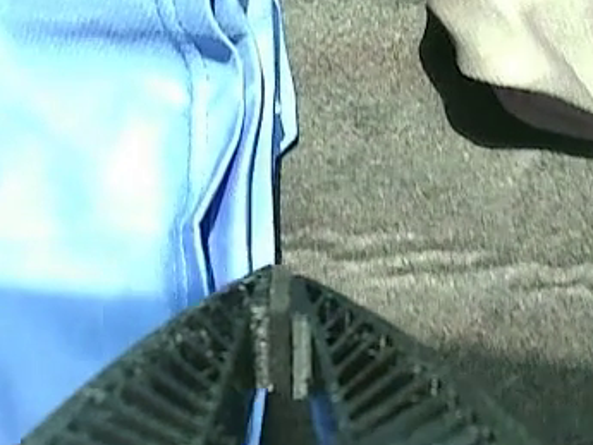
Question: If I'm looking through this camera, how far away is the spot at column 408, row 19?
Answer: 0.229 meters

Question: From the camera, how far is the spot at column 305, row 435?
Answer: 0.239 meters

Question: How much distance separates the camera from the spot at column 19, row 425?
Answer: 0.223 meters

